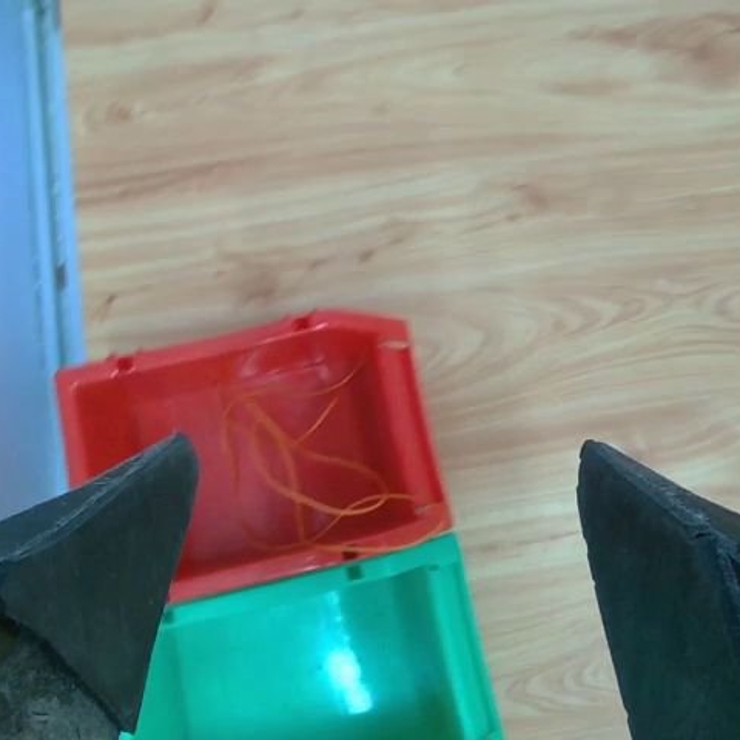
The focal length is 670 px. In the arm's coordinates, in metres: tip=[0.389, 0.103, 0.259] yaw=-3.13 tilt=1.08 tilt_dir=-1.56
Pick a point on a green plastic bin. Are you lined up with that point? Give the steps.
Green plastic bin: pixel (330, 654)
Where the gripper would land if lowered straight down: (384, 482)
Gap right in the picture ≈ -0.030 m
Gap up in the picture ≈ -0.098 m
Picture right, in the arm's axes = (cos(yaw), sin(yaw)) = (cos(-3.13), sin(-3.13)) = (-1.000, -0.012)
Picture up, in the arm's axes = (-sin(yaw), cos(yaw)) = (0.012, -1.000)
Move = gap right × picture right + gap up × picture up = -0.030 × (-1.000, -0.012) + (-0.098) × (0.012, -1.000) = (0.029, 0.098) m
New position = tip + move = (0.389, 0.103) + (0.029, 0.098) = (0.418, 0.201) m
Length of the move = √(0.029² + 0.098²) = 0.102 m
Lined up (within 0.02 m)? 0.102 ≥ 0.02, so no
